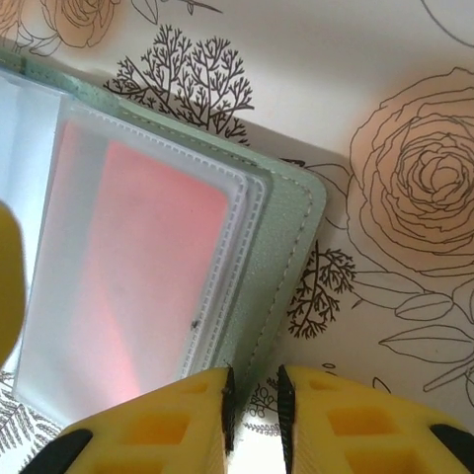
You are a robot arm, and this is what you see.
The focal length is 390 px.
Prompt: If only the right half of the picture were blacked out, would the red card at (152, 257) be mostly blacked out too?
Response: no

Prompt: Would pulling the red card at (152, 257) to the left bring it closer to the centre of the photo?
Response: no

